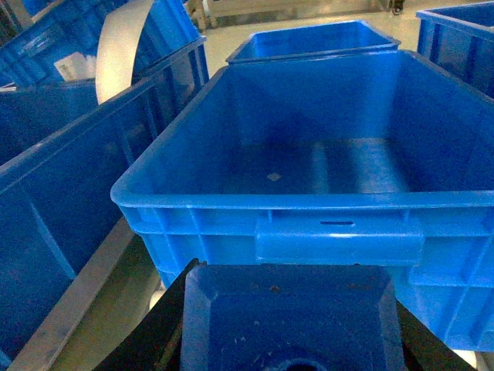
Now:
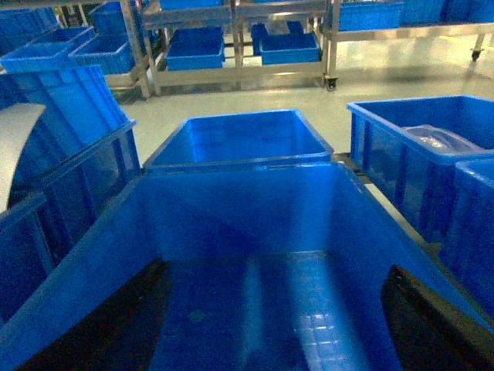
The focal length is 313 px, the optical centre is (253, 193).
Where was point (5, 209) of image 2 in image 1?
[130, 86]
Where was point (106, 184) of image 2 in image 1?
[186, 90]
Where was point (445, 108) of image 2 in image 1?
out of view
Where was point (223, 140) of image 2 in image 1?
[287, 54]
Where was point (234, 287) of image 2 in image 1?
[303, 161]
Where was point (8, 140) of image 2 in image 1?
[127, 29]
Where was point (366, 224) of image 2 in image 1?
[428, 90]
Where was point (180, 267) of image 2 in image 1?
[256, 148]
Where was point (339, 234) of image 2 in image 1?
[400, 117]
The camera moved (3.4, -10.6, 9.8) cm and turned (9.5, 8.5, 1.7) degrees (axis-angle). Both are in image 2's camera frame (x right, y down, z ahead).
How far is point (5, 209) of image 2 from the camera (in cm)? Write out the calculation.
In image 1: (130, 86)
Lens distortion: small
With the camera's turn undone = (130, 86) rotated by (-9.5, -8.5, -1.7) degrees = (77, 140)
Disparity in x = 77 − 5 = 72 px
Pixels from centre = 77 − 253 = -176 px
Depth = (focal length × move right − pixels from centre × move ahead) ÷ disparity = (313 × 3.4 − (-176) × 9.8) ÷ 72 = (1064.2 − (-1724.8)) ÷ 72 = 2789 ÷ 72 = 38.7 cm
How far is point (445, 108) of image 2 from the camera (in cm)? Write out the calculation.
In image 1: out of view, so can't triangulate
Estimated depth ≈ 84.4 cm
